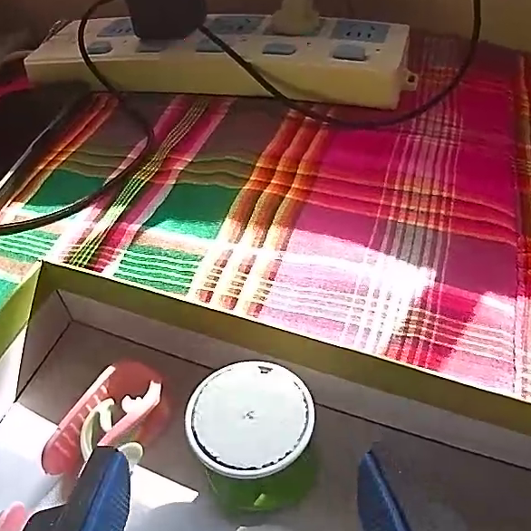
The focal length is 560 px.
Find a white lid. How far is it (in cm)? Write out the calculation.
Position in the image: (254, 439)
Endpoints: (184, 419), (313, 419)
Apparent size = 313 - 184 = 129 px
Real size ~ 3.4 cm
Depth = focal length * real size / apparent size = 560 * 3.4 / 129 = 14.8 cm
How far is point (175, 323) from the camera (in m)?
0.178
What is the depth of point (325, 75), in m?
0.284
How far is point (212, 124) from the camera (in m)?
0.297
